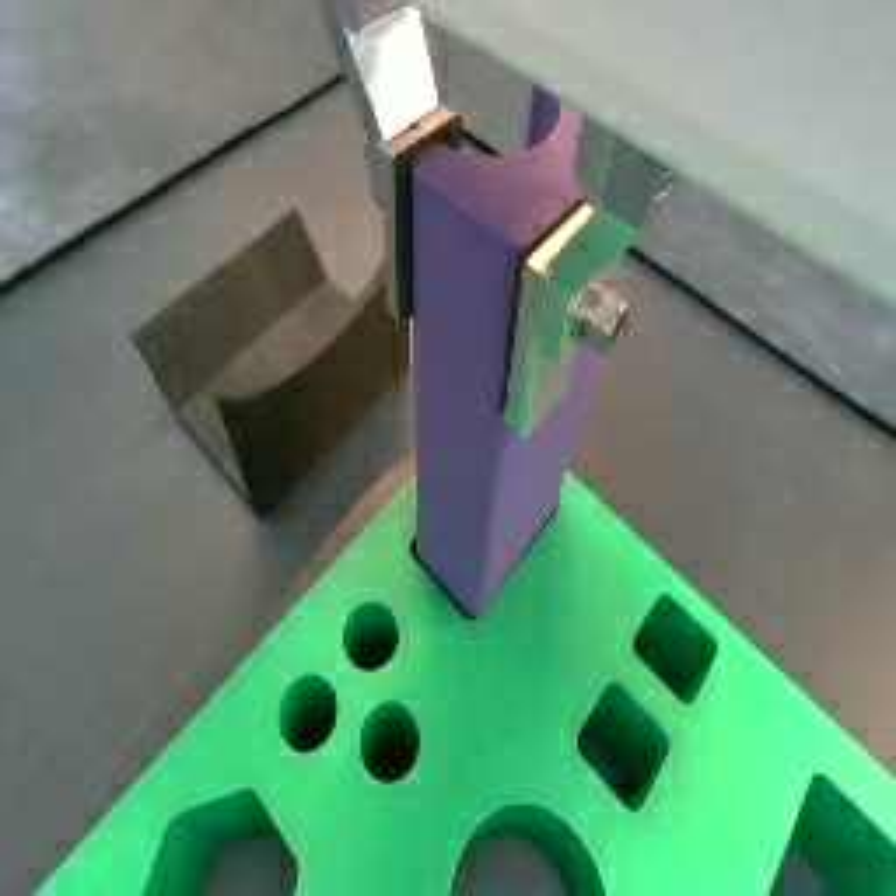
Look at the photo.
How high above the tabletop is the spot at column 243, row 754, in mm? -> approximately 49 mm
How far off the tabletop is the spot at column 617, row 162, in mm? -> approximately 203 mm
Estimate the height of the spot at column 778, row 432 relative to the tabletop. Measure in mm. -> approximately 0 mm
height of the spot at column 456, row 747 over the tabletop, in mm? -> approximately 49 mm
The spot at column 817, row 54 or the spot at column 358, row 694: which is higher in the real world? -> the spot at column 817, row 54
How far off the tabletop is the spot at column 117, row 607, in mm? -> approximately 0 mm
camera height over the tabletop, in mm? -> approximately 256 mm
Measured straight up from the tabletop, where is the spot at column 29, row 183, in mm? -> approximately 30 mm
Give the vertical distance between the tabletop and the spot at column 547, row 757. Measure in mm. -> approximately 49 mm
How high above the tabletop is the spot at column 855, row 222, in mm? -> approximately 220 mm
